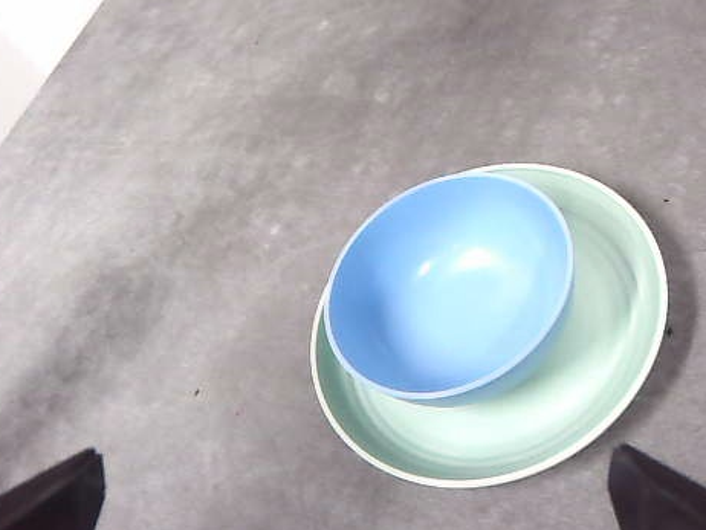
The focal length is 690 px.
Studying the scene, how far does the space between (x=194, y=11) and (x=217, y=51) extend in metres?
0.103

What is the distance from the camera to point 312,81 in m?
0.605

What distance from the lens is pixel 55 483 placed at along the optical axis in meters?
0.106

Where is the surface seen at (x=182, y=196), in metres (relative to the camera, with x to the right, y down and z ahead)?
(-0.148, -0.059, 0.604)

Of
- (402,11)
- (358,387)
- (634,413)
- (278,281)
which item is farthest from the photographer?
(402,11)

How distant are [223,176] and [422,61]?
0.620 feet

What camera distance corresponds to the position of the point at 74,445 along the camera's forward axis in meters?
0.497

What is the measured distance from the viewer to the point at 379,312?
41.1cm

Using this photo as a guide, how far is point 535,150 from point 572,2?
5.28 inches

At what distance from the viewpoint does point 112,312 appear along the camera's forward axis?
56.1cm

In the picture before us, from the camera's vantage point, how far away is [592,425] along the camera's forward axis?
31.8cm

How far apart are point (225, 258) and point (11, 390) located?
21.5 cm

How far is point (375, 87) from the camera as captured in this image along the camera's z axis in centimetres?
56.2

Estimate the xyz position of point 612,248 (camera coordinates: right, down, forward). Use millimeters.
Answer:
(142, -9, 379)

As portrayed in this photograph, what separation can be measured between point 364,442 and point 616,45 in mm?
311

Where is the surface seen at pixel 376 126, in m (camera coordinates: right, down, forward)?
(0.018, -0.106, 0.535)

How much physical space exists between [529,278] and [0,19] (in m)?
1.373

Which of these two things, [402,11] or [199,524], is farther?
[402,11]

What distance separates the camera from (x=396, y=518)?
358 millimetres

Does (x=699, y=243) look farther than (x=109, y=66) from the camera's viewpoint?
No

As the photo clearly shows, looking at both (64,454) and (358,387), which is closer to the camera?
(358,387)

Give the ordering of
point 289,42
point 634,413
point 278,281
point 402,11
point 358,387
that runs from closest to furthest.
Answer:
point 634,413 < point 358,387 < point 278,281 < point 402,11 < point 289,42

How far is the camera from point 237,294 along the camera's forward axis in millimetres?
505
